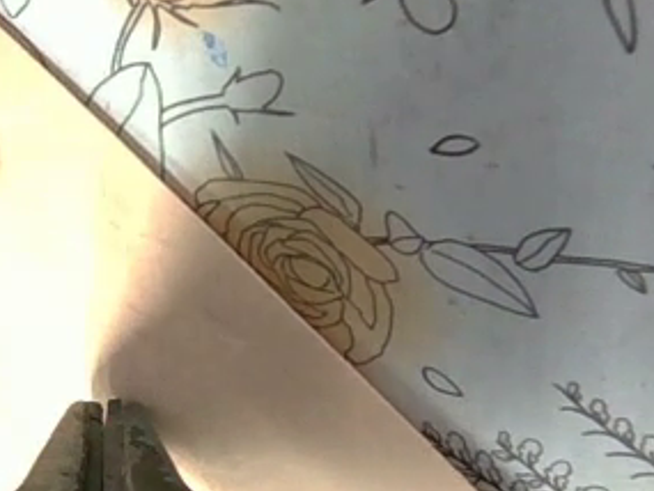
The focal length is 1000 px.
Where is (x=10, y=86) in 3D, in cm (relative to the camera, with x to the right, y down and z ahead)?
(-3.8, -1.9, 11.5)

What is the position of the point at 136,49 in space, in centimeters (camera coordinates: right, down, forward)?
(-2.0, -2.1, 10.4)

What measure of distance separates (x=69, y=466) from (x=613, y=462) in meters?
0.057

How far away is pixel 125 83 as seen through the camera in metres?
0.107

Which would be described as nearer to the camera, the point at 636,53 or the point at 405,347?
the point at 636,53

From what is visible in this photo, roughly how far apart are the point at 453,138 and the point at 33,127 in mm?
53

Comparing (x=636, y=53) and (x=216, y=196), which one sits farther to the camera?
(x=216, y=196)

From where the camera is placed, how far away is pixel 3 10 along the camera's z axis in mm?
109

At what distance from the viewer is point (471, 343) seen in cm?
10.6

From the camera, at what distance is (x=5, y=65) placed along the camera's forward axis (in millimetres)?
114

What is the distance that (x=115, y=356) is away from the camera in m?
0.138

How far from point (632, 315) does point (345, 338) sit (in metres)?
0.032

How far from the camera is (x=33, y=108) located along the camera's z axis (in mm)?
115

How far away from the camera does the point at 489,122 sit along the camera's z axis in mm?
91

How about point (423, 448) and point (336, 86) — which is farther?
point (423, 448)

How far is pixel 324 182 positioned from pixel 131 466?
38 mm

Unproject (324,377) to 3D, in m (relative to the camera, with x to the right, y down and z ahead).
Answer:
(-0.001, 0.016, 0.119)

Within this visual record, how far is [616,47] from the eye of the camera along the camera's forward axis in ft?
0.268

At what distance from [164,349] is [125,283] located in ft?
0.036

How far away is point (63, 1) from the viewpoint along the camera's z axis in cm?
10.5
